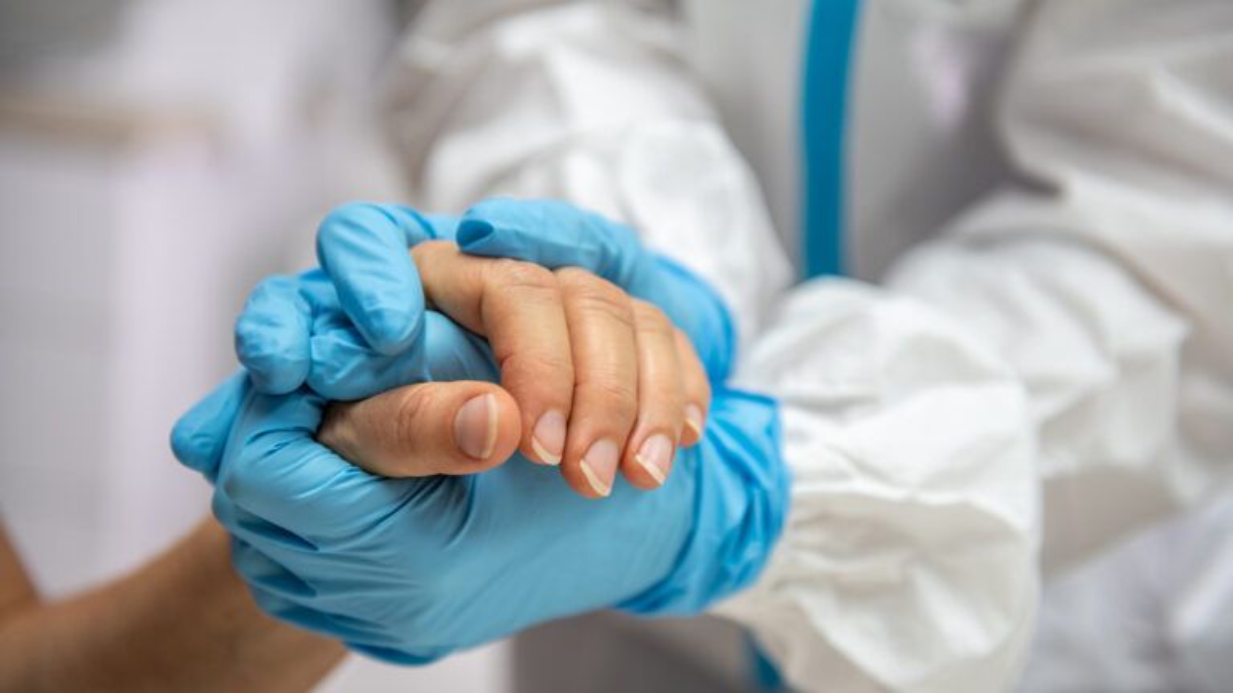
In the real world, how wide is the blue latex glove seen at (x=477, y=525)?
Options: 9.7 centimetres | 27.2 centimetres | 16.2 centimetres
=> 9.7 centimetres
What's the camera depth reading for the blue latex glove seen at (x=477, y=525)?
Options: 49.2 centimetres | 84.6 centimetres
=> 49.2 centimetres
